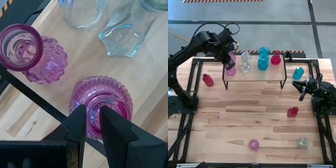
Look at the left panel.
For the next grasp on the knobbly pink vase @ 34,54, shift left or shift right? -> left
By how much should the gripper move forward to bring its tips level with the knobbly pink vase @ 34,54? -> 0.025 m
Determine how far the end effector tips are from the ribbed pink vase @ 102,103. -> 0.008 m
